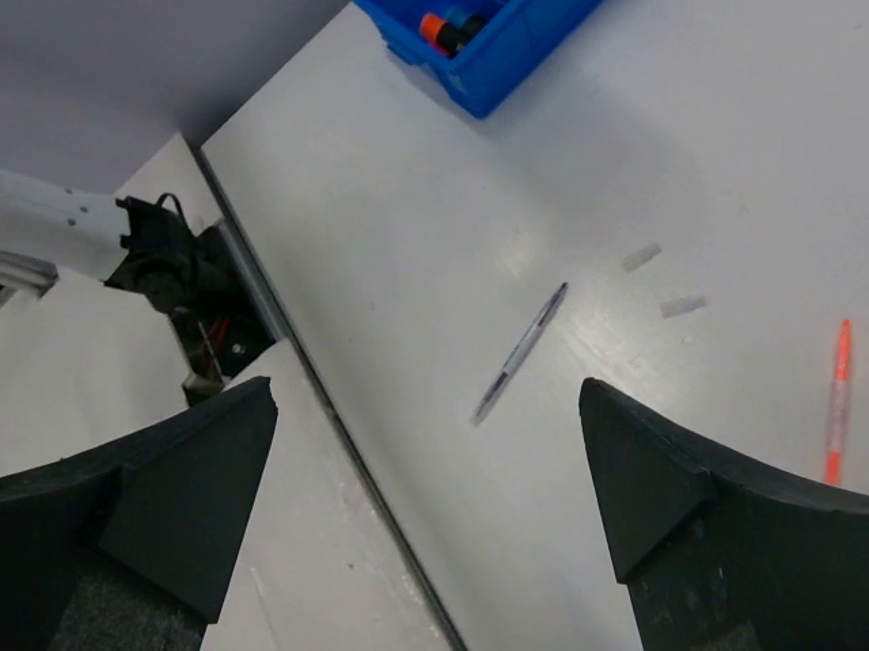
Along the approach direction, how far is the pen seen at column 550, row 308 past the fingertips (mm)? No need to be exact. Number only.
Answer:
224
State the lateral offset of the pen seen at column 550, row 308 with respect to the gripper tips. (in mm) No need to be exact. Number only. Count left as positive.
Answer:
-94
